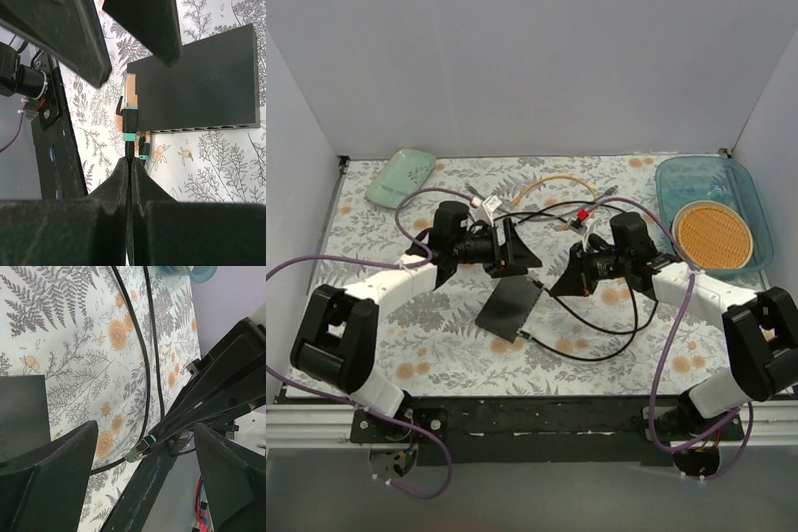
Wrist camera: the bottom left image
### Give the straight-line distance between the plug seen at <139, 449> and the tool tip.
The distance separating the plug seen at <139, 449> from the fingertips is 34 mm.

